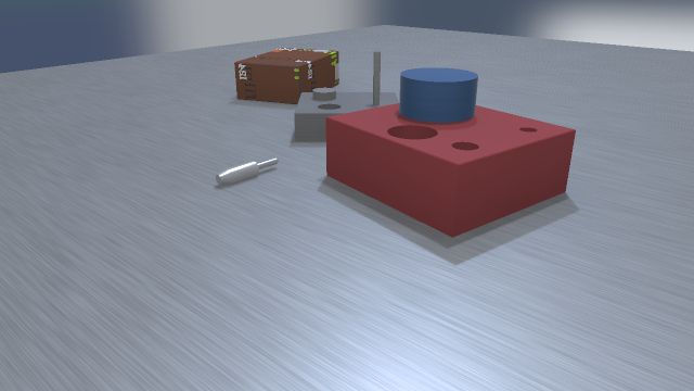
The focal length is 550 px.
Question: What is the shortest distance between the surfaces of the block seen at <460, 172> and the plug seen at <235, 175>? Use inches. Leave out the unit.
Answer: 1.3

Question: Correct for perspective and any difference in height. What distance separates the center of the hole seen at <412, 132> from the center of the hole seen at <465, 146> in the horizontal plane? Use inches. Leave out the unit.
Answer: 1.3

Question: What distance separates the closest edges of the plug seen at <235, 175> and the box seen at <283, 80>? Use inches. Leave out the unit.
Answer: 6.5

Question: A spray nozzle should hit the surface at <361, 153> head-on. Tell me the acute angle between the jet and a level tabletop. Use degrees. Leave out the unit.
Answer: 0

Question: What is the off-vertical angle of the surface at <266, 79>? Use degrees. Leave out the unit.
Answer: 0

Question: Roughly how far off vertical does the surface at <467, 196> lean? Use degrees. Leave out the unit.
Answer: 0

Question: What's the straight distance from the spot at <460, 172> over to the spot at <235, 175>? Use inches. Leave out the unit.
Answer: 5.4

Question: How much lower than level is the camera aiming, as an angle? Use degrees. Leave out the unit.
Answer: 23

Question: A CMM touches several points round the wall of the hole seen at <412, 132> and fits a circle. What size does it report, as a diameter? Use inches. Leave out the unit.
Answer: 1.1

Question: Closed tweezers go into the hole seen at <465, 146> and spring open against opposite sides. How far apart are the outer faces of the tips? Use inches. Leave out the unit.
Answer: 0.5

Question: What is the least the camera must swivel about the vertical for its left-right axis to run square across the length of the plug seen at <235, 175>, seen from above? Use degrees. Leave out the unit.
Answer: 42

